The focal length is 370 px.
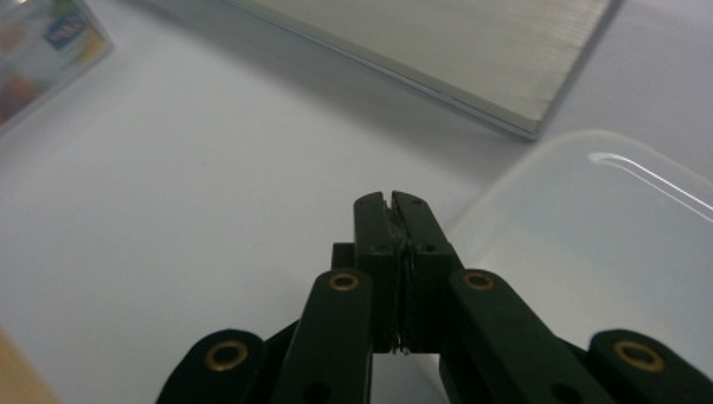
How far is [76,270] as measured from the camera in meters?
0.199

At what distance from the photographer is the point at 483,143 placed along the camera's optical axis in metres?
0.216

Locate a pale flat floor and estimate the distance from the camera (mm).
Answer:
(438, 51), 232 mm

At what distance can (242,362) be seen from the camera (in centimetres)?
5.3

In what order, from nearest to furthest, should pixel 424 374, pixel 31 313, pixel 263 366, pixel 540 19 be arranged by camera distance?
1. pixel 263 366
2. pixel 424 374
3. pixel 31 313
4. pixel 540 19

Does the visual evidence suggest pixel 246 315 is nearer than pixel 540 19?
Yes

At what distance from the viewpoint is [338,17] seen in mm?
255

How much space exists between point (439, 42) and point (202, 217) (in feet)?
0.598

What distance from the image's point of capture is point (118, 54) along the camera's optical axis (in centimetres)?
27.8

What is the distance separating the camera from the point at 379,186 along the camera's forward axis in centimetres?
20.9

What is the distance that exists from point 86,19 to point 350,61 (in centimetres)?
18.6

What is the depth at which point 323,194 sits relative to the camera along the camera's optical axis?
0.686 ft

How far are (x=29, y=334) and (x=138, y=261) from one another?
60 millimetres

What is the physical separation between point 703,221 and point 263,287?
22.6 centimetres

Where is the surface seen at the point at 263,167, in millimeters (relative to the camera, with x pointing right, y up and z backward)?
(-56, 21, -221)

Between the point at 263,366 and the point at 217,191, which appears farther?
the point at 217,191

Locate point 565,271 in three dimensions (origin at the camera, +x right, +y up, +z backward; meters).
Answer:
(0.103, -0.034, -0.178)

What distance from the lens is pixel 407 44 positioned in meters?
0.237
